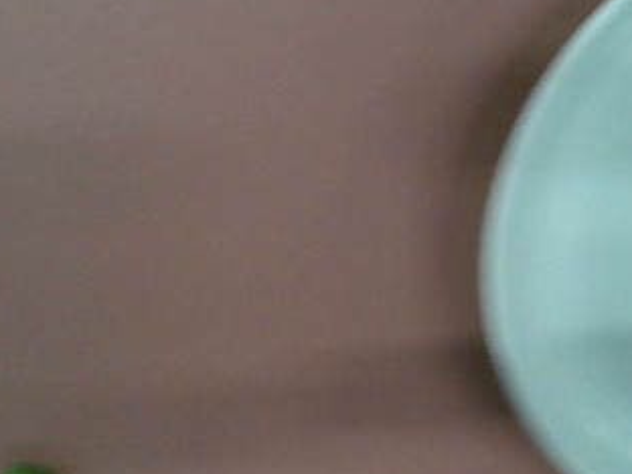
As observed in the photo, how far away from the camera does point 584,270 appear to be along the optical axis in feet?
0.756

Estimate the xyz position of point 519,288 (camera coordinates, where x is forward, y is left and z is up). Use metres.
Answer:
(0.224, -0.060, -0.015)

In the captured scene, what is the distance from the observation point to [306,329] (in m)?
0.258

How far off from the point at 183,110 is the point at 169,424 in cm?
11.0

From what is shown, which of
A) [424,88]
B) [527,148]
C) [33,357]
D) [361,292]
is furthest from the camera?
[33,357]

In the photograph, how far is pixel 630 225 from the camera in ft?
0.741

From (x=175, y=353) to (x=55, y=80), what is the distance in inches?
3.69

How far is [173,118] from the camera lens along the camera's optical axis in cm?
24.3

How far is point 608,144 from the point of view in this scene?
0.219 metres

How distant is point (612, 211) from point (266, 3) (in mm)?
117

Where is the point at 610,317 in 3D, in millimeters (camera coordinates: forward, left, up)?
(234, -92, -25)

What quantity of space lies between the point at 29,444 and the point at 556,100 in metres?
0.217

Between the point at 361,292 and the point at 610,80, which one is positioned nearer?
the point at 610,80

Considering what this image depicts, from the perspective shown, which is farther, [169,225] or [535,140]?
[169,225]

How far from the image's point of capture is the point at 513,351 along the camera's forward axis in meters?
0.224

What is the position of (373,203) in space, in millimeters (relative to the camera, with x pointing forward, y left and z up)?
(242, -18, 10)

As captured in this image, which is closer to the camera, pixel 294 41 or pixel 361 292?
pixel 294 41

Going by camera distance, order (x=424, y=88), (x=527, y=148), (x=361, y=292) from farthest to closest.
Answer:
(x=361, y=292), (x=424, y=88), (x=527, y=148)

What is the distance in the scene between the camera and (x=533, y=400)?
228 mm

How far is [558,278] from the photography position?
230 mm

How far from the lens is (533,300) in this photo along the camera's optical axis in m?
0.228

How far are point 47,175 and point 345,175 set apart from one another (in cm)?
9.3

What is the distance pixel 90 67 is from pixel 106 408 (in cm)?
11.6
